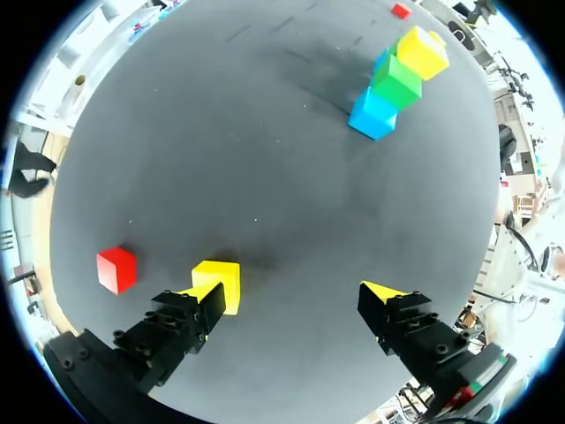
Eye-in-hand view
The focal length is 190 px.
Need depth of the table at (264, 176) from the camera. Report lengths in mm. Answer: 136 millimetres.
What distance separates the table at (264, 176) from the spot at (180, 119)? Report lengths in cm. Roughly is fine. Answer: 9 centimetres.
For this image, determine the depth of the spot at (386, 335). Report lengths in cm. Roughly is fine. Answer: 6 centimetres.
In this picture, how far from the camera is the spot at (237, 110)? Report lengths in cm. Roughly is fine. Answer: 13 centimetres.
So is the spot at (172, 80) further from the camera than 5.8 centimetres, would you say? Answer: Yep.
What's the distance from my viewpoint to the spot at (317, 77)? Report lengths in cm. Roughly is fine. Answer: 14 centimetres.
